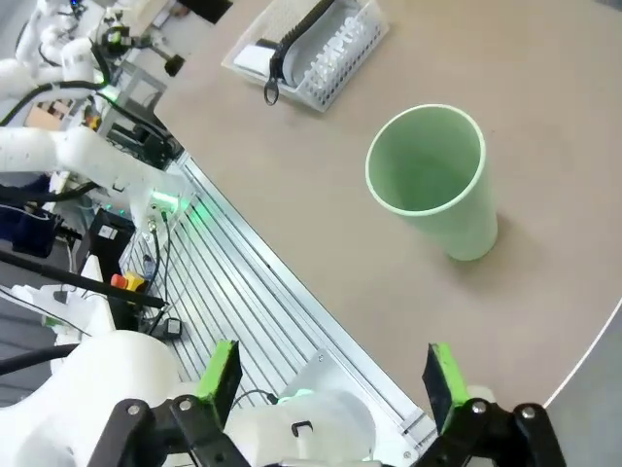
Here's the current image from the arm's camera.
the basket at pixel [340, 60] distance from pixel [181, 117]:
52.3 centimeters
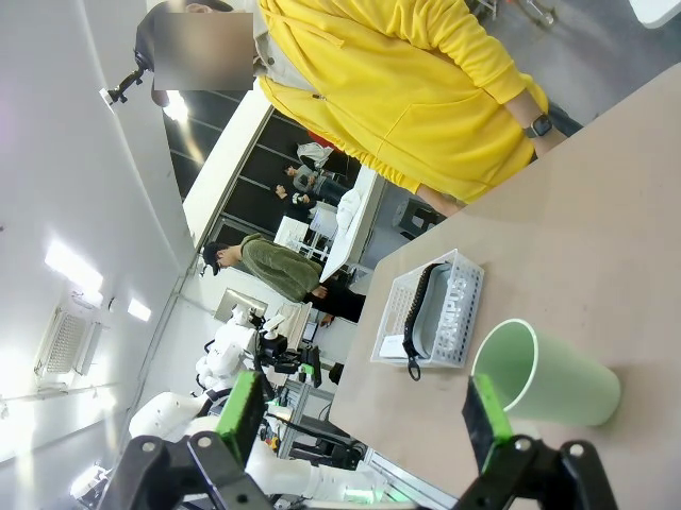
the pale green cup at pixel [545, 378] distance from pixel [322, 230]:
440.6 centimeters
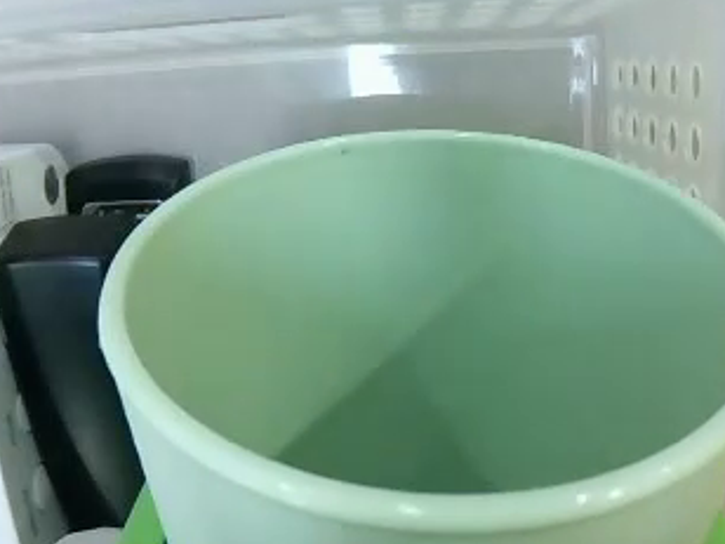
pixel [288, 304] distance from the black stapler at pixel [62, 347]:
7.0 centimeters
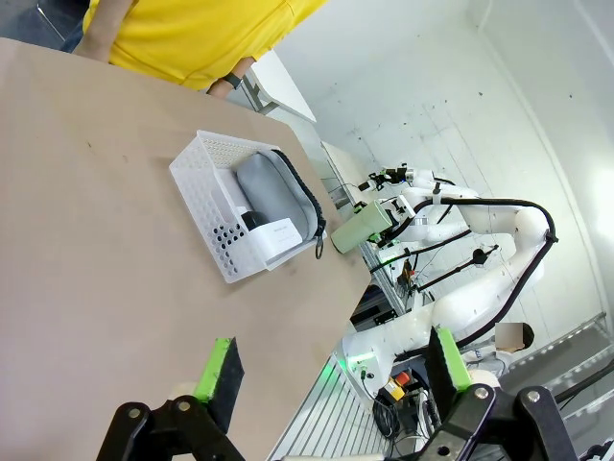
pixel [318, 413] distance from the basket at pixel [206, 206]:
55.6 centimeters
